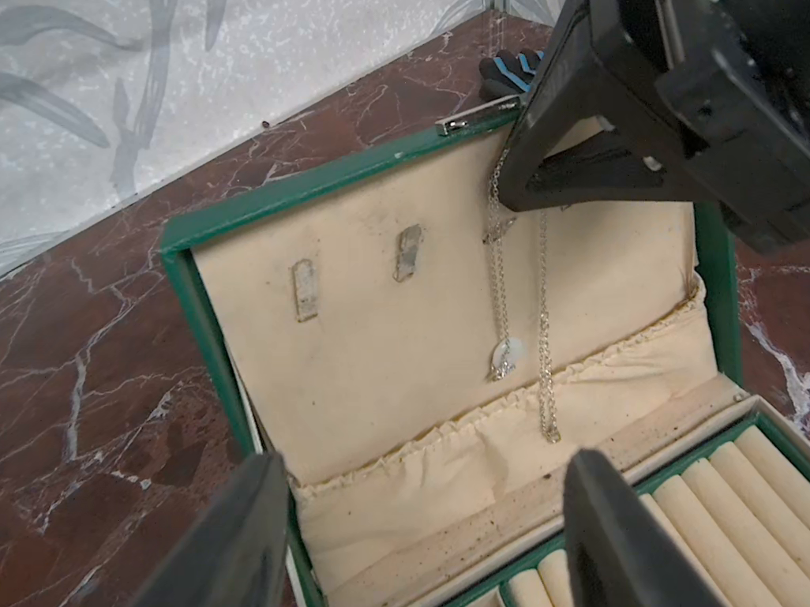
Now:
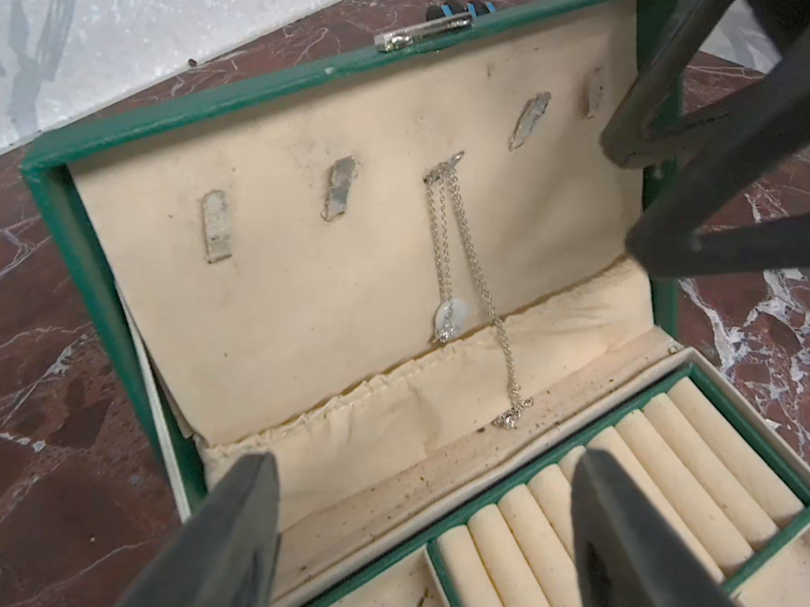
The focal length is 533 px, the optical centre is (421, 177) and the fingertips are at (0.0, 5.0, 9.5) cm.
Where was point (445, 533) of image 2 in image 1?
[516, 576]
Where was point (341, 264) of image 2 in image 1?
[411, 319]
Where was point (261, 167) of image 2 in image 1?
[342, 237]
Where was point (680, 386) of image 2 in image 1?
[748, 434]
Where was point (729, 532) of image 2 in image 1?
[804, 586]
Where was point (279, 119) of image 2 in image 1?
[356, 196]
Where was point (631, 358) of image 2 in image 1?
[696, 406]
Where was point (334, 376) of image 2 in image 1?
[407, 422]
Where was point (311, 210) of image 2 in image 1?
[384, 272]
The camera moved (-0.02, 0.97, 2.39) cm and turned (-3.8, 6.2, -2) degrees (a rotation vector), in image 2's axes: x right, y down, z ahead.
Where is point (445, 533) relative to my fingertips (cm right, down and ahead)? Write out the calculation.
Same point in image 1: (516, 576)
Lens distortion: small, but non-square pixels can throw off triangulation
Depth by eye: about 20.8 cm
Right of the camera: about 0.9 cm
Down from the camera: about 13.0 cm
Offset = (right, down, depth) - fingertips = (0.9, 13.0, 20.8) - (0.0, 5.0, 9.5) = (0.9, 8.0, 11.3) cm
Between the fingers? no
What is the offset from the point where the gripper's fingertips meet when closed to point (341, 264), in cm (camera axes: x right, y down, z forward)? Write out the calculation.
Same point in image 1: (411, 319)
Lens distortion: small, but non-square pixels can throw off triangulation
Depth by eye: about 19.6 cm
Right of the camera: about -2.9 cm
Down from the camera: about 3.0 cm
Offset = (right, down, depth) - fingertips = (-2.9, 3.0, 19.6) - (0.0, 5.0, 9.5) = (-2.9, -2.0, 10.1) cm
Between the fingers? no
